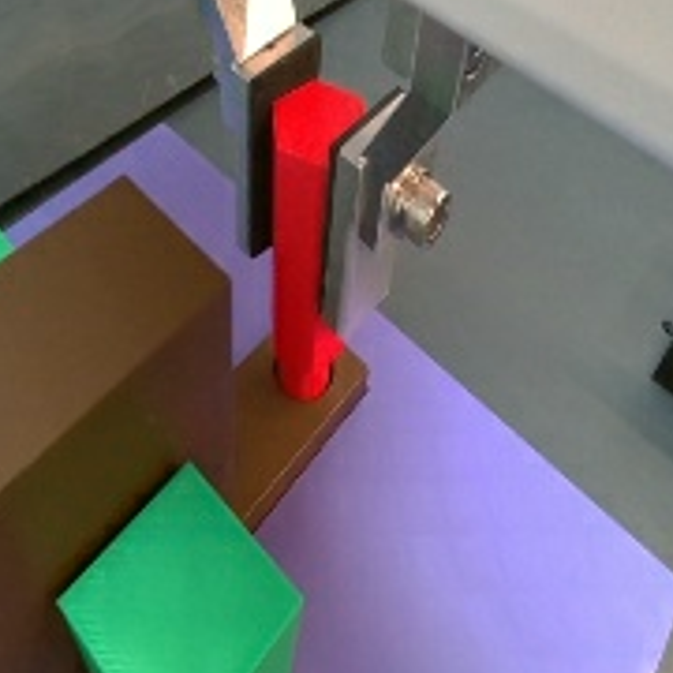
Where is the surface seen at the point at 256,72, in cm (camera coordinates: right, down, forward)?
(-1.8, -4.3, 13.0)

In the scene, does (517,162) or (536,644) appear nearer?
(536,644)

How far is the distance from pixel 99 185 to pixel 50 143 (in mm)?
98

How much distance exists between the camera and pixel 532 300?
309 millimetres

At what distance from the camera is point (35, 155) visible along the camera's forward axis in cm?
29.5

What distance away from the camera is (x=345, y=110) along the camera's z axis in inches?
5.39

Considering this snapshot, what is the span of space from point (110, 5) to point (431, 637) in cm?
30.1

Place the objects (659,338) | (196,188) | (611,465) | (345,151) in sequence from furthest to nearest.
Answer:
1. (659,338)
2. (611,465)
3. (196,188)
4. (345,151)

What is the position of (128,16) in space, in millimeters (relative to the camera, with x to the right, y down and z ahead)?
(-119, -137, 329)

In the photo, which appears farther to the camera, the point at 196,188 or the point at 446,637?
the point at 196,188

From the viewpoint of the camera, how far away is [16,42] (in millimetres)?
289

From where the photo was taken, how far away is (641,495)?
257 millimetres

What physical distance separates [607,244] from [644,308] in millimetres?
37

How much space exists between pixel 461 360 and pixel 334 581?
141mm

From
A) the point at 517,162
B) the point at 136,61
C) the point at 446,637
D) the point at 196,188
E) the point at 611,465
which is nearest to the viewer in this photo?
the point at 446,637

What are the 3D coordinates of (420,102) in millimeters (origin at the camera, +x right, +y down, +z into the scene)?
(14, -30, 104)

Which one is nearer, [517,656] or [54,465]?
[54,465]

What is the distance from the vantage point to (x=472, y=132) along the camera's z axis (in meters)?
0.38

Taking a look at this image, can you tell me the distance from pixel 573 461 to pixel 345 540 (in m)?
0.14

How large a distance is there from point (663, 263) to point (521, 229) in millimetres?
77

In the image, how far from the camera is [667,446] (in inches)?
10.72

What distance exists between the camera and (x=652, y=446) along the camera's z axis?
27.1 centimetres

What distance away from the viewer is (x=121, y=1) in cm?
32.7
